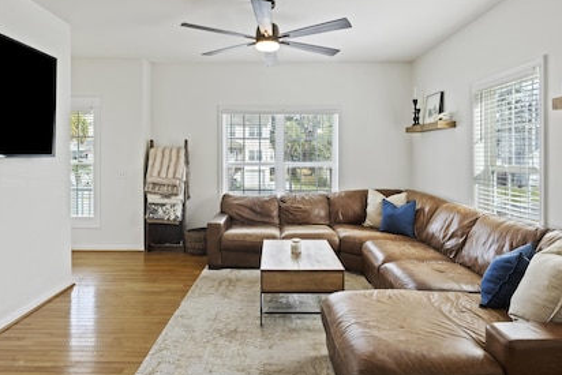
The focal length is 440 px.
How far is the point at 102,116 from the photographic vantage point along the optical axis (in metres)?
5.89

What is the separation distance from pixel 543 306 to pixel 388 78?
4559 millimetres

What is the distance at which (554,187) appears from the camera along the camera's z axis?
3.16 m

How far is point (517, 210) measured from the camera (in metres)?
3.69

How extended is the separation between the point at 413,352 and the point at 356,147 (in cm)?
451

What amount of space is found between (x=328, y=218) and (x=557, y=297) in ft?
12.2

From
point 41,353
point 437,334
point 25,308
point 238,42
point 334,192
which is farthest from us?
point 334,192

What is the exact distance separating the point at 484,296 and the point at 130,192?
4618mm

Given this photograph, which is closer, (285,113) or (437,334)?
(437,334)

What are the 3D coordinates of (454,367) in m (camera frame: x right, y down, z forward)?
(0.73, 0.75, 1.94)

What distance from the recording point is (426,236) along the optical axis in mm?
4661

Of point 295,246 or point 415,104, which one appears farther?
point 415,104

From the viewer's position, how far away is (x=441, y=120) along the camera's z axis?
4.83m

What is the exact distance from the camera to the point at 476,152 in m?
4.36

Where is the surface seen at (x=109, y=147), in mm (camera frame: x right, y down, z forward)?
(-2326, -544, 5926)

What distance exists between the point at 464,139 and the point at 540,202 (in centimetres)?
145

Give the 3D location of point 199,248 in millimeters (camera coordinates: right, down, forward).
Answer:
(-1062, 788, 5799)

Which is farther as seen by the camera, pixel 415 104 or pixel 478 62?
pixel 415 104

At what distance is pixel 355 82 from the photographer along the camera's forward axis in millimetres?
6235

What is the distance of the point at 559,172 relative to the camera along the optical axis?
10.1 ft

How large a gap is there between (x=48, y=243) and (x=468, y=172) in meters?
4.10

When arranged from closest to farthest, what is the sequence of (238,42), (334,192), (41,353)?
(41,353)
(238,42)
(334,192)

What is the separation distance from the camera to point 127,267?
5145 mm
